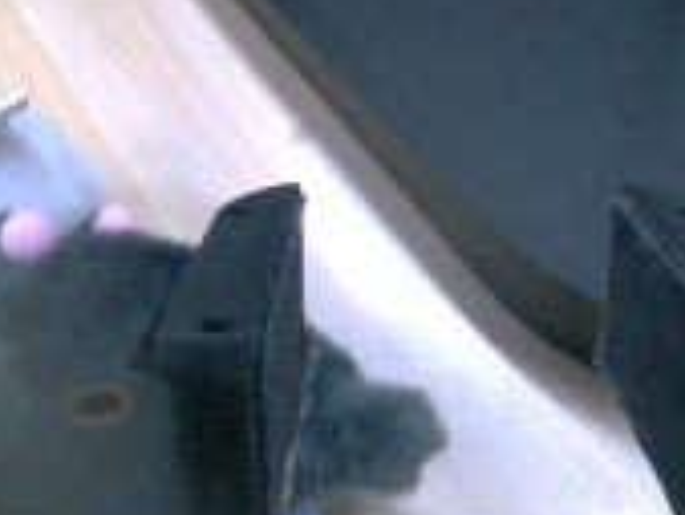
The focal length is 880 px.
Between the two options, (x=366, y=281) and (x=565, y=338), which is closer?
(x=565, y=338)

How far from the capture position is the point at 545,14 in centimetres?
23.2

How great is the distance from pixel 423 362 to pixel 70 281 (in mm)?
75

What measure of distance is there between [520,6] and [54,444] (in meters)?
0.20

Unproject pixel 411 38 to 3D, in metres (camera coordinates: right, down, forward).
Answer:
(0.019, -0.060, 0.237)

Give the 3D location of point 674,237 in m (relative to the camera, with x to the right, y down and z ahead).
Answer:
(0.033, -0.002, 0.085)

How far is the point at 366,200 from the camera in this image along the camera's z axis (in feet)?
0.70

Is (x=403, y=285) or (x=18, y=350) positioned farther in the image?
(x=403, y=285)

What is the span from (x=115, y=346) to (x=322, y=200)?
76 mm

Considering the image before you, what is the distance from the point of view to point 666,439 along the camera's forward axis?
0.277 ft

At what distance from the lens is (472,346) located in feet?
0.63

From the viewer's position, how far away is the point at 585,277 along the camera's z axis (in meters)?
0.19

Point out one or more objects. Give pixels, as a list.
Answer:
- soft toy [135, 326]

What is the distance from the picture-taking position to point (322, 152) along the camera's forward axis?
8.87 inches

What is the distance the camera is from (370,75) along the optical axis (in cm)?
23.2

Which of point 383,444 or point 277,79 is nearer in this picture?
point 383,444

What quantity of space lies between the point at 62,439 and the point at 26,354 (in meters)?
0.09

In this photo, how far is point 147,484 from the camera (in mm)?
65
